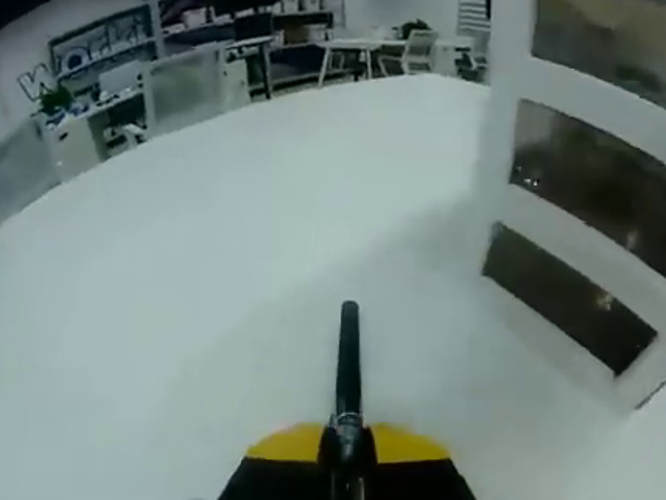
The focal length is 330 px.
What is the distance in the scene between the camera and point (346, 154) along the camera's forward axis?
1.274ft

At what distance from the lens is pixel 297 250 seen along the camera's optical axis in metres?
0.25

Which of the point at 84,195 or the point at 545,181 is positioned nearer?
the point at 545,181

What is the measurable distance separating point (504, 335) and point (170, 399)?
0.665 feet

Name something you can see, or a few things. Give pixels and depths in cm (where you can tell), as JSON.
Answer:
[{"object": "slim black pen", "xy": [346, 369], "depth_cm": 14.6}, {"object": "white three-drawer plastic organiser", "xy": [644, 131]}]

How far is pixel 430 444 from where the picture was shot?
8.7cm

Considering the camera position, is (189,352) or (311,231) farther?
(311,231)

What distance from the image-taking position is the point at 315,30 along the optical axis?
14.766ft

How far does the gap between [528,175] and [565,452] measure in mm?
143

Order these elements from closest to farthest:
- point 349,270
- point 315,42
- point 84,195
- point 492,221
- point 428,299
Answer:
point 492,221, point 428,299, point 349,270, point 84,195, point 315,42

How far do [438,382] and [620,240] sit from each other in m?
0.12

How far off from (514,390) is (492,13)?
18.7cm

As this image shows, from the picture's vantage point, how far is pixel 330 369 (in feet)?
0.56

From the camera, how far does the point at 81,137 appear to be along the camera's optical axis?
1.59m

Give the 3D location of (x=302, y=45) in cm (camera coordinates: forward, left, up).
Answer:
(437.4, 49.8, 316.4)

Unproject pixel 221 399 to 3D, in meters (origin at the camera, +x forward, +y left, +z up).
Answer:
(0.159, 0.062, -0.080)

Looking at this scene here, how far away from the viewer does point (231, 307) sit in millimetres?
211

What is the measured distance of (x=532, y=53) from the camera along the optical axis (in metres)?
0.10
